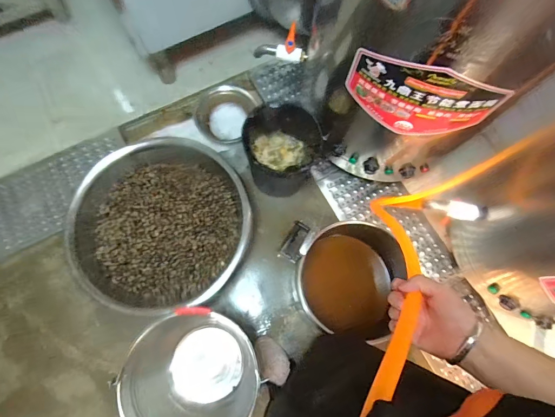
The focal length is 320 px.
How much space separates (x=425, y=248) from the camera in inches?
47.66

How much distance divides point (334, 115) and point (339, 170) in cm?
24.5

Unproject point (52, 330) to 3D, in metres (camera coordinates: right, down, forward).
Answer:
(-0.746, 0.403, 1.078)

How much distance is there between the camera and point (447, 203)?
0.994 m

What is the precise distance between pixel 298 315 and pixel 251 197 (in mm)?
455

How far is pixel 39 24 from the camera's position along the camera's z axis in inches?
55.83

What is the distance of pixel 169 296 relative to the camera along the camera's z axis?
1.085 meters

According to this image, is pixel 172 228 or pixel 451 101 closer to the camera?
pixel 451 101

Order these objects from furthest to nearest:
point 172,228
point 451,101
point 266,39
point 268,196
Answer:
point 266,39
point 268,196
point 172,228
point 451,101

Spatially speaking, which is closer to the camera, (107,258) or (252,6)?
(107,258)

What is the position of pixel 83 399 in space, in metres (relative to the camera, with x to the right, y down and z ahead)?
(-0.579, 0.569, 0.970)

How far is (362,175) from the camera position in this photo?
1229 millimetres

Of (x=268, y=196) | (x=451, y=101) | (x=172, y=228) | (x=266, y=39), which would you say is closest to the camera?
(x=451, y=101)

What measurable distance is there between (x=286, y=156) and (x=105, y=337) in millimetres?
851

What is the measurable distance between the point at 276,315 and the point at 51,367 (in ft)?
2.460

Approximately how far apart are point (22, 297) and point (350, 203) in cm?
117.9

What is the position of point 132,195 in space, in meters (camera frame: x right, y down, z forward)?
(-0.492, -0.043, 1.101)

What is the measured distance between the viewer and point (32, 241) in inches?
46.81

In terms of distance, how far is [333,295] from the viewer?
45.05 inches

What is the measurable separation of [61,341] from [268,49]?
1.170m

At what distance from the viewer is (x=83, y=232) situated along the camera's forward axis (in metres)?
1.040

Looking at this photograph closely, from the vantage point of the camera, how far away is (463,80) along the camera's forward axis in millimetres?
649

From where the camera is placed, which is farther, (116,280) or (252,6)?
(252,6)
